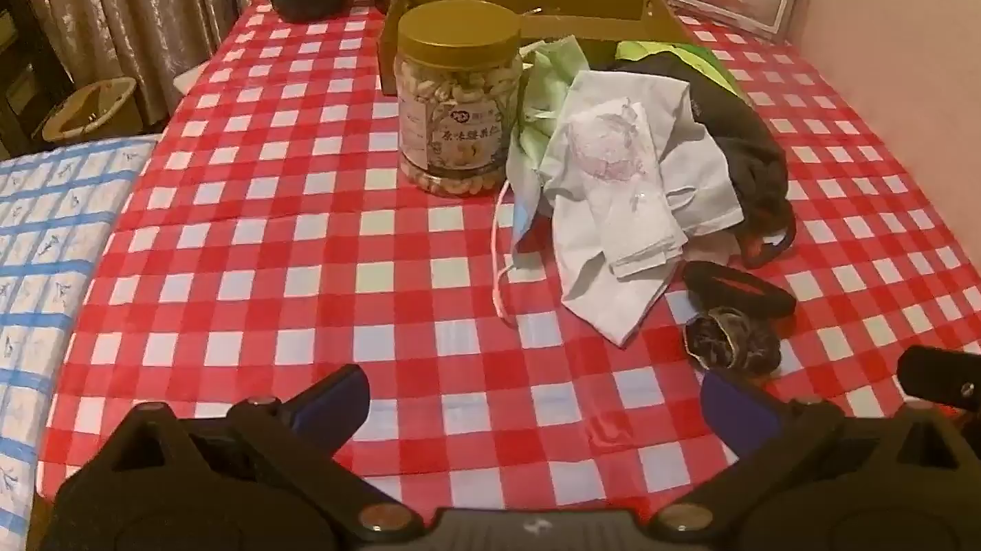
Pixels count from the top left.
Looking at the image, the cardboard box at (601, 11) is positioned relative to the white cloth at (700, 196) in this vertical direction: up.
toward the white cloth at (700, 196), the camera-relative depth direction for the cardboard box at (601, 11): closer
